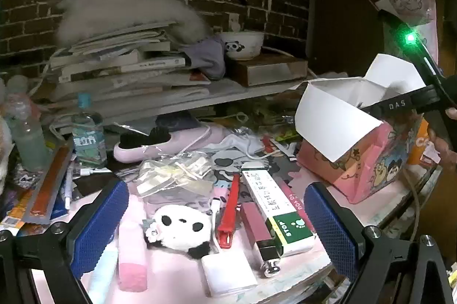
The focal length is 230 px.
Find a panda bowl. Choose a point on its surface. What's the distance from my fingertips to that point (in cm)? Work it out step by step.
Where the fingertips would meet: at (213, 178), depth ~ 13.1 cm
Panda bowl: at (243, 46), depth ~ 46.2 cm
Ahead = object depth - fingertip depth = 46.2 - 13.1 = 33.1 cm
Right of the fingertips ~ 6.4 cm
Down from the fingertips ~ -19.2 cm
Total distance = sqrt(ahead**2 + right**2 + down**2) = sqrt(33.1**2 + 6.4**2 + (-19.2)**2) = 38.8 cm
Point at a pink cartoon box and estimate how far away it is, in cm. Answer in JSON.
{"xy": [365, 167], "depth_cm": 24.7}
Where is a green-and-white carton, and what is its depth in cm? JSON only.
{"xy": [277, 207], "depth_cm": 22.7}
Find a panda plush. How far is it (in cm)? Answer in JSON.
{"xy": [183, 227], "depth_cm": 19.1}
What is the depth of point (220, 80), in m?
0.508
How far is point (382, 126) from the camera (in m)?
0.214
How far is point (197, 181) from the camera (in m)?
0.253
